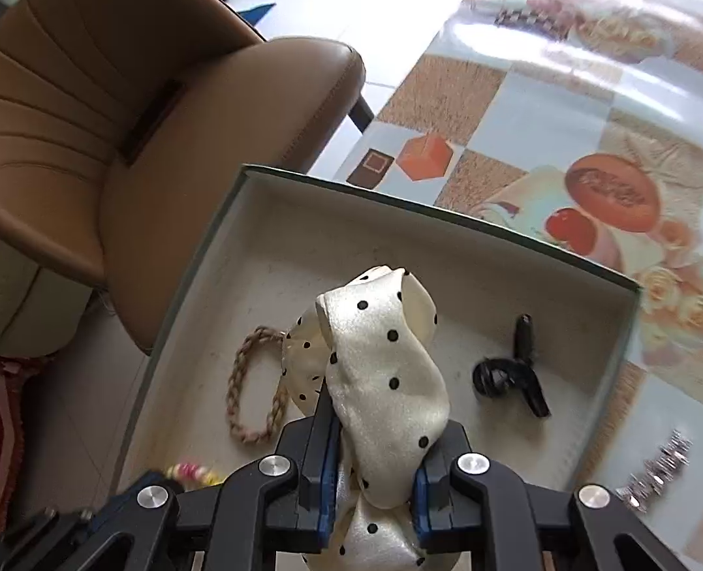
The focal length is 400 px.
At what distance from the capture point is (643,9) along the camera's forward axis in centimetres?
17.1

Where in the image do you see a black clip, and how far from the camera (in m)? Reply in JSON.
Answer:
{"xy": [512, 378], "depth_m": 0.148}

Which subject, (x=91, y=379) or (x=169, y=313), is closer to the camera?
(x=169, y=313)

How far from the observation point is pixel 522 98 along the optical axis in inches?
7.78

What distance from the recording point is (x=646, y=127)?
162mm

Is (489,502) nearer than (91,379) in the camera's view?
Yes

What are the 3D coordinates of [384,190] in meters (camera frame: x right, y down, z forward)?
(0.018, -0.052, 0.217)

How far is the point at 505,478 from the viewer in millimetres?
72

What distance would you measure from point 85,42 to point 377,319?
78.9 centimetres

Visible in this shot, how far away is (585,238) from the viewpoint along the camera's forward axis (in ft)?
0.545

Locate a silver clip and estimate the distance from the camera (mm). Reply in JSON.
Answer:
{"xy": [655, 470], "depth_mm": 123}

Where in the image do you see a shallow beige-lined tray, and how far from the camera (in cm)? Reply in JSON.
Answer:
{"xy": [433, 214], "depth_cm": 16.6}

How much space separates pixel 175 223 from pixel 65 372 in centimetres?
128.0

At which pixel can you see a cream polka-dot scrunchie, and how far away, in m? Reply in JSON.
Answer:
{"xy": [381, 365], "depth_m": 0.088}

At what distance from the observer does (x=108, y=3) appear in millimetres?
466

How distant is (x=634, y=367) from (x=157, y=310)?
1.553 feet

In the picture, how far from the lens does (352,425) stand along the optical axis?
86mm

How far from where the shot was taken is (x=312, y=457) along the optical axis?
0.083m

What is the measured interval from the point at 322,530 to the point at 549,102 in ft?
0.747

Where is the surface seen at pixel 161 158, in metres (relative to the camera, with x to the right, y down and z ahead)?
(-0.290, -0.192, 0.541)

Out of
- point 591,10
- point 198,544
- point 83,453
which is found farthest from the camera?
point 83,453

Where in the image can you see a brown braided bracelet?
(250,391)
